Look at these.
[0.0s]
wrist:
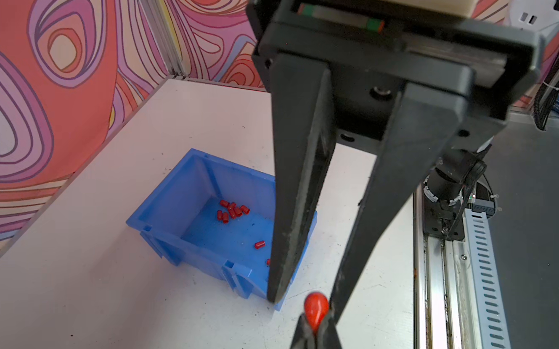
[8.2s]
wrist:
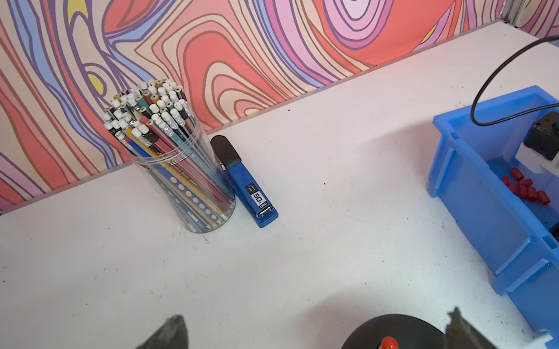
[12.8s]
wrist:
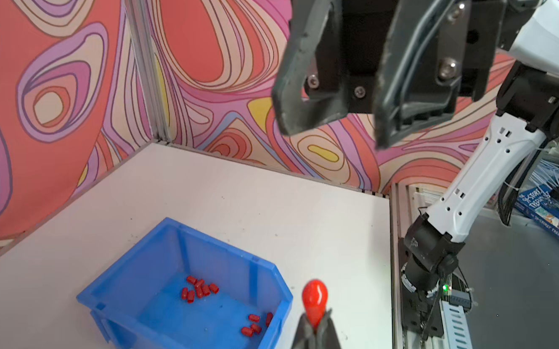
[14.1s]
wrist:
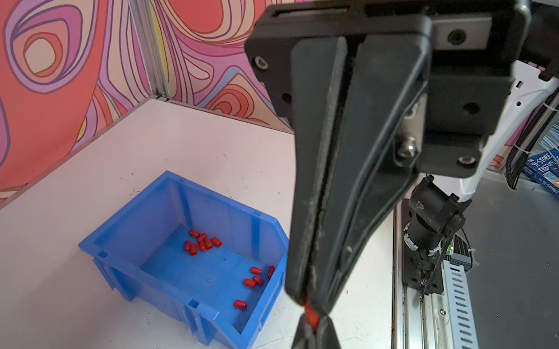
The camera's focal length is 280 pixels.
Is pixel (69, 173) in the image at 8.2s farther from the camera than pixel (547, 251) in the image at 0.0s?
yes
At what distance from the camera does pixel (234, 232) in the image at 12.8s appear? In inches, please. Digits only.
24.9
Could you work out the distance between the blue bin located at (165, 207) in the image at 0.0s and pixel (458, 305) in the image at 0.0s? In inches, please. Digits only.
19.3
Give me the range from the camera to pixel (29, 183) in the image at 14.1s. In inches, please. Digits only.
25.4
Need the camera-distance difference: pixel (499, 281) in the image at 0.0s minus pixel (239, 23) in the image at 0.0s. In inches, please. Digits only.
-13.4
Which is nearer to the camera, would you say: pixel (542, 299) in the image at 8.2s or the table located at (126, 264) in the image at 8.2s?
pixel (542, 299) in the image at 8.2s
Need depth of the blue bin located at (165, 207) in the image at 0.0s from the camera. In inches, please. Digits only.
19.1
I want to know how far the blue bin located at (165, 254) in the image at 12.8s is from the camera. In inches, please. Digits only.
19.8
